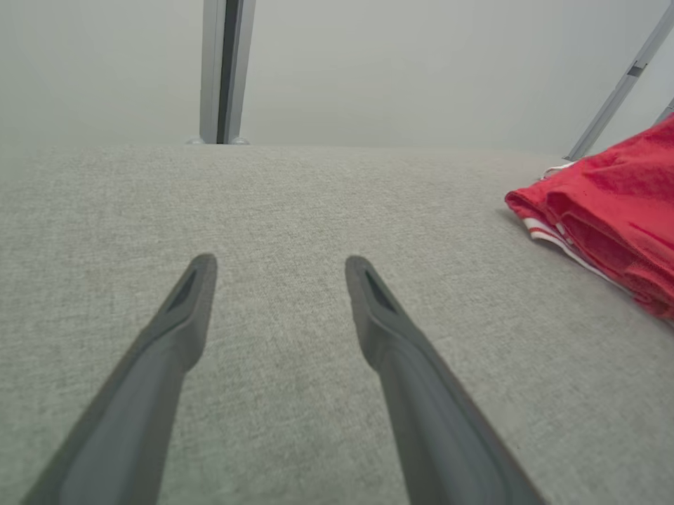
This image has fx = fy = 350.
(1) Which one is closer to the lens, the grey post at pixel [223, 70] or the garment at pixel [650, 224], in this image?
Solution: garment
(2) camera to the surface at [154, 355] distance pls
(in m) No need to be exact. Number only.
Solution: 0.07
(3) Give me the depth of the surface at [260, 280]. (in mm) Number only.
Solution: 149
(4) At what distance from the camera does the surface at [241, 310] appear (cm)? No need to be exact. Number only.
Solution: 13
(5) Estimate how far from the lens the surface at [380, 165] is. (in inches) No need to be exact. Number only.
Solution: 11
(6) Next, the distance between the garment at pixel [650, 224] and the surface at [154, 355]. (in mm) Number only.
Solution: 277
